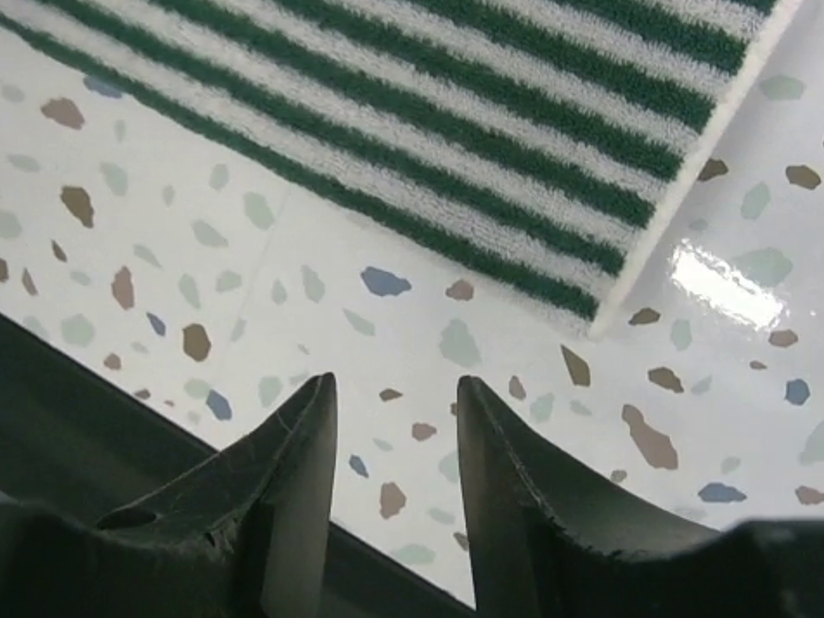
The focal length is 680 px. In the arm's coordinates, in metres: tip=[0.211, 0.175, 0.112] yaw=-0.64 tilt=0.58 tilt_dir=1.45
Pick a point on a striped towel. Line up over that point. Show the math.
Striped towel: at (504, 70)
Where the gripper would land: (482, 264)
Error right in the picture ≈ 0.003 m
Error up in the picture ≈ 0.062 m
Picture right, in the arm's axes = (cos(yaw), sin(yaw)) = (cos(-0.64), sin(-0.64)) = (0.802, -0.597)
Picture up, in the arm's axes = (-sin(yaw), cos(yaw)) = (0.597, 0.802)
Move = error right * picture right + error up * picture up = 0.003 * (0.802, -0.597) + 0.062 * (0.597, 0.802) = (0.039, 0.048) m
Goal = tip + move = (0.211, 0.175) + (0.039, 0.048) = (0.250, 0.223) m
Distance to move = sqrt(0.039^2 + 0.048^2) = 0.062 m
Lined up before moving (within 0.02 m)? 0.062 >= 0.02, so no
